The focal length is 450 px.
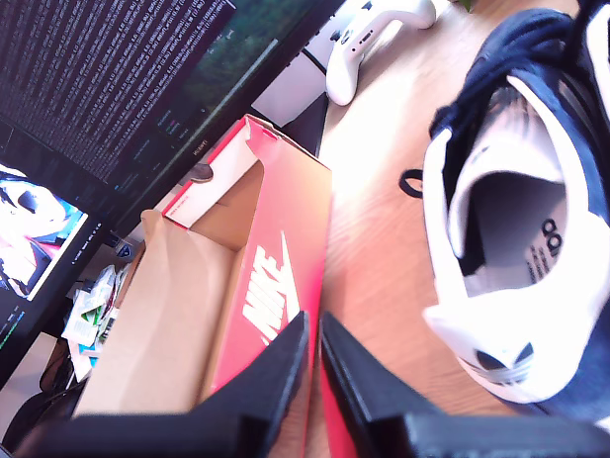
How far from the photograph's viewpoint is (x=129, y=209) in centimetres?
69.1

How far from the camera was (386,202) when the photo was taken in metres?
0.392

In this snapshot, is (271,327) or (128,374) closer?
(271,327)

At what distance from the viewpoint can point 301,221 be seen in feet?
1.347

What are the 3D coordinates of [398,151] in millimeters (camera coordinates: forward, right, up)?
(416, 87, 72)

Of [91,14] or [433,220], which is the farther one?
[91,14]

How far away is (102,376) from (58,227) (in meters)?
0.467

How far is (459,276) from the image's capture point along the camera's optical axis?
0.665 feet

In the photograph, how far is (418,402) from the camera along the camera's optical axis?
0.083m

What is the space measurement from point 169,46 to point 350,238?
27.2 cm

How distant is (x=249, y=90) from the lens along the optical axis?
1.584 feet

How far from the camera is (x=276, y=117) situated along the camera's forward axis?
27.21 inches

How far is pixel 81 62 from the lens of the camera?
50.1 centimetres

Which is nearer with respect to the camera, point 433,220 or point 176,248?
point 433,220

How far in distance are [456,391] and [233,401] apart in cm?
20.1

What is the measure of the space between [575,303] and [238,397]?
0.127m

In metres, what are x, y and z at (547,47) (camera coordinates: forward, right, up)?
(0.222, 0.119, 0.089)

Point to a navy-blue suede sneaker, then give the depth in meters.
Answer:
(523, 218), 0.240 meters
